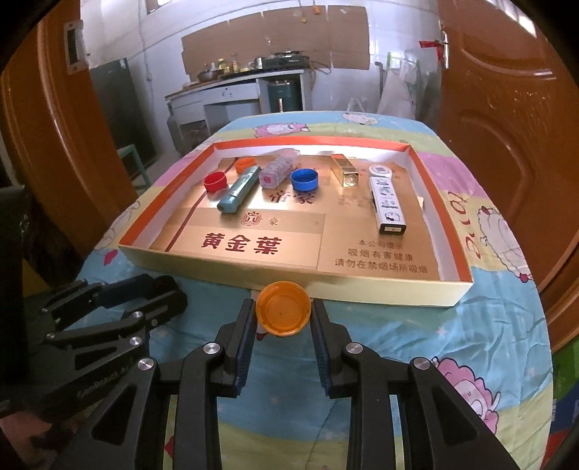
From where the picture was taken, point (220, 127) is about 71.2 inches away.
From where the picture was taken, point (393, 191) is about 8.3 inches away.
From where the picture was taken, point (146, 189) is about 56.7 inches away.
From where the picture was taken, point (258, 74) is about 50.5 inches away.
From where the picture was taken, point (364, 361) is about 2.7 inches away.
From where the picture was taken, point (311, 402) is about 4.0 inches away.
